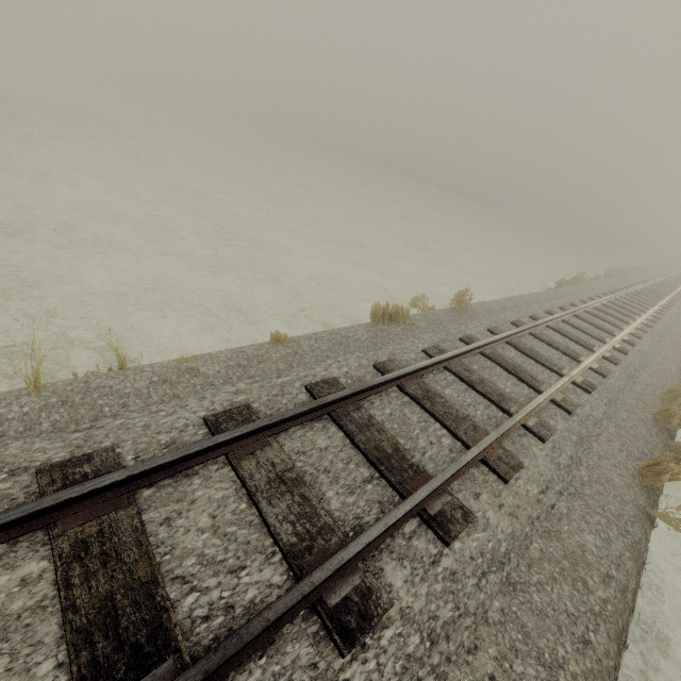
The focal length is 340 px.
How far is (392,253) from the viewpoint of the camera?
56.0 feet

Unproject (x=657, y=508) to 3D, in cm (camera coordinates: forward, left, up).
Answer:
(575, -535, -283)

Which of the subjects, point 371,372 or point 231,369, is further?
point 371,372

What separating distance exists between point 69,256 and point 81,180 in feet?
22.0

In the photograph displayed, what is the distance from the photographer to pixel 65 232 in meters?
9.12

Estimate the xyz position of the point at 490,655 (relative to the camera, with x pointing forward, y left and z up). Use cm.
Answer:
(282, -124, -262)

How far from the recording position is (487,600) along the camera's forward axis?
316cm

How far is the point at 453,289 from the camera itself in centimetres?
1491

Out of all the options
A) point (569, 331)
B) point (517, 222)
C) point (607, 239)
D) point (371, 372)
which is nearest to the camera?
point (371, 372)

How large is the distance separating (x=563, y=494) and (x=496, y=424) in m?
1.20

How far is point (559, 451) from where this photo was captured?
5184 mm

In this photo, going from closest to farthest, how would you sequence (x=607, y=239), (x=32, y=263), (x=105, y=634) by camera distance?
(x=105, y=634)
(x=32, y=263)
(x=607, y=239)

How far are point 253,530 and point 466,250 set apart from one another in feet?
77.4

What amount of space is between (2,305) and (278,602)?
7.28 meters

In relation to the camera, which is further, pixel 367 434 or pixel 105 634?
pixel 367 434

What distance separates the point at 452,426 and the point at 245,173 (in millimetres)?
22903

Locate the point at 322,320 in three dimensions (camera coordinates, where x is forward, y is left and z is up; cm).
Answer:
(925, 48, 53)

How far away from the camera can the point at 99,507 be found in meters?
2.74

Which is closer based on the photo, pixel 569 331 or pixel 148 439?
pixel 148 439

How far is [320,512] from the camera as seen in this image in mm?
3232

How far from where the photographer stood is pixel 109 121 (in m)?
23.1

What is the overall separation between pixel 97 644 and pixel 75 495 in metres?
1.00
